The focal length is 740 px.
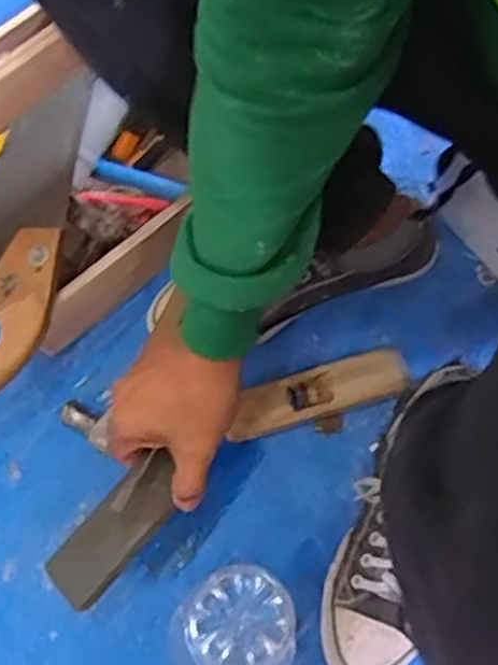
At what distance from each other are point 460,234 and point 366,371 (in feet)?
0.593

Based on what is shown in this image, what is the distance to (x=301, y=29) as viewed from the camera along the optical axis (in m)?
0.369

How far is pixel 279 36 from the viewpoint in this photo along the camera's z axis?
1.215 ft

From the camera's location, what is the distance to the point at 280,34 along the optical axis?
14.57 inches

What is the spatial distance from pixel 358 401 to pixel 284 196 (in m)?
0.303

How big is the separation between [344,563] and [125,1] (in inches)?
18.63

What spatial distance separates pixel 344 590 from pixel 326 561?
4.1cm

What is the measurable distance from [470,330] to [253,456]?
24.4cm

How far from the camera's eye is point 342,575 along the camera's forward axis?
639mm

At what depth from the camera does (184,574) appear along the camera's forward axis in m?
0.674

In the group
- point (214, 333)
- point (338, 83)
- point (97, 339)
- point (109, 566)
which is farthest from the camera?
point (97, 339)

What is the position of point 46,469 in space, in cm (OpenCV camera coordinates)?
(-18.9, 12.9, 70.7)

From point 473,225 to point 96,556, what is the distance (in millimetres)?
455

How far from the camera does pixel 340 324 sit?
0.731 m

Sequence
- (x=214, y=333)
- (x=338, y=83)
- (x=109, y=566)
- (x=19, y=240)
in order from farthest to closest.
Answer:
(x=19, y=240), (x=109, y=566), (x=214, y=333), (x=338, y=83)

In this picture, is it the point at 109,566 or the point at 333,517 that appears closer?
the point at 109,566

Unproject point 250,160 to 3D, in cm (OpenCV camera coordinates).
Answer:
(0.1, -9.7, 41.7)

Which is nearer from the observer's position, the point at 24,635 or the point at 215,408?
the point at 215,408

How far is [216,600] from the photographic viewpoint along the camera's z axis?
2.173 feet

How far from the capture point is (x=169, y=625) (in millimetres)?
663

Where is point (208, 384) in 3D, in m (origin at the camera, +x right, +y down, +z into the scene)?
(-0.028, 0.036, 0.518)

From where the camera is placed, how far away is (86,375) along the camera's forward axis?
2.387ft

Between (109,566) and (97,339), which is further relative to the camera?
(97,339)
